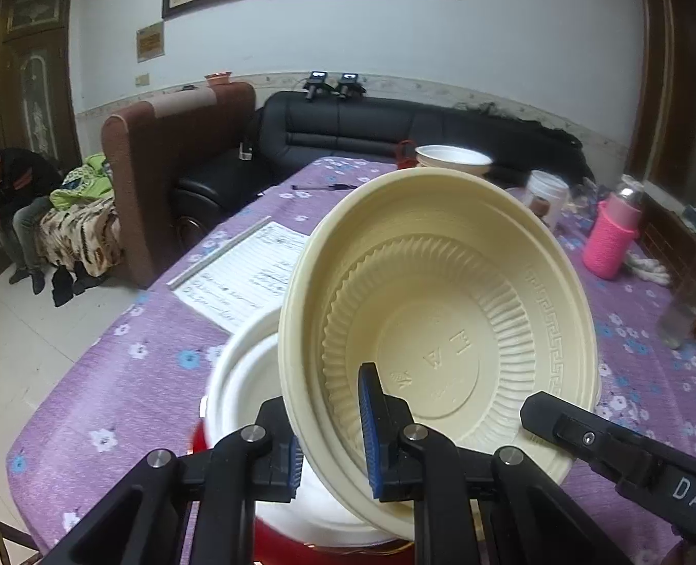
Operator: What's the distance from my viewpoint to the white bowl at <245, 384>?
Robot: 5.8 inches, roughly.
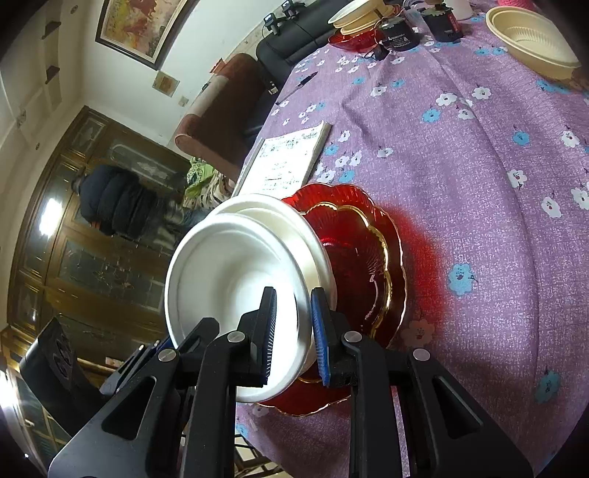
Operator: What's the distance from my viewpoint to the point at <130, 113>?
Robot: 83.8 inches, roughly.
